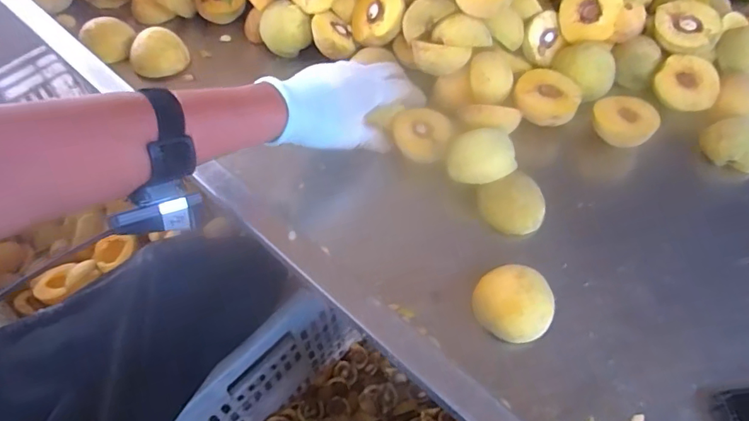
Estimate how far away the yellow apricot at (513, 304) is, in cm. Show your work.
Edge pixels: (471, 305), (555, 305)
Physical size: about 7.1 cm
Apparent size = 555 - 471 = 84 px
Focal length: about 500 px
Distance = focal length * physical size / apparent size = 500 * 7.1 / 84 = 42.3 cm
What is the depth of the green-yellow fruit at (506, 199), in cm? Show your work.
Edge pixels: (477, 203), (545, 203)
Physical size: about 6.6 cm
Apparent size = 545 - 477 = 68 px
Distance = focal length * physical size / apparent size = 500 * 6.6 / 68 = 48.5 cm
